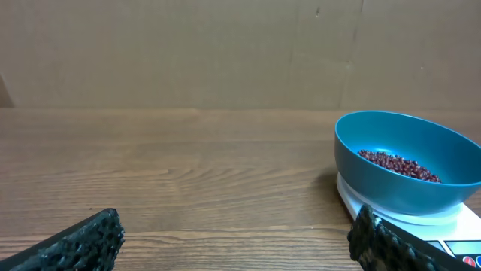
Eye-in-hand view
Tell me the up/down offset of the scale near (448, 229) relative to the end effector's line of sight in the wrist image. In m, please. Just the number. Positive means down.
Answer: +0.149
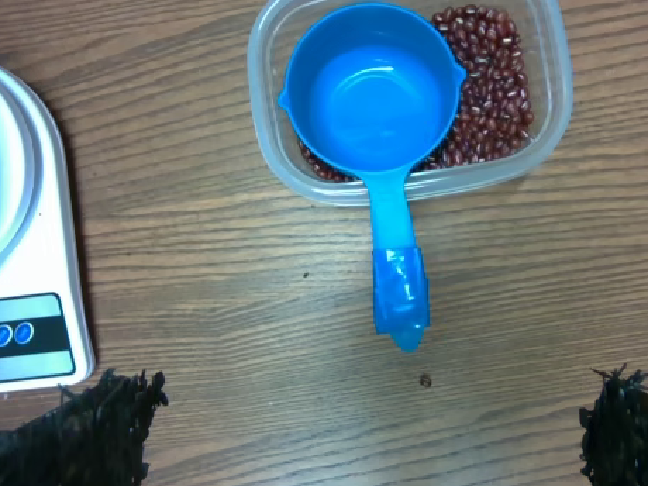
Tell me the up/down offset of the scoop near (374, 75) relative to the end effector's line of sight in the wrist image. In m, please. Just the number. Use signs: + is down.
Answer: -0.046
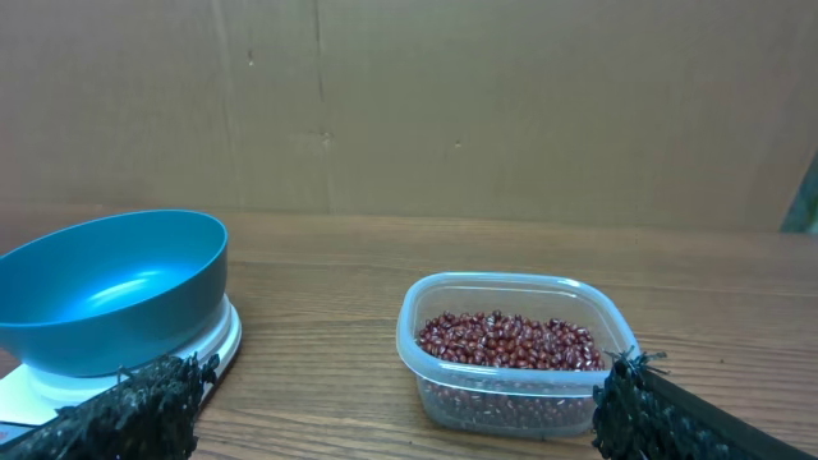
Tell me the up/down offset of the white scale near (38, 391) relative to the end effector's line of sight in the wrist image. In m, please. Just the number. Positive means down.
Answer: +0.155
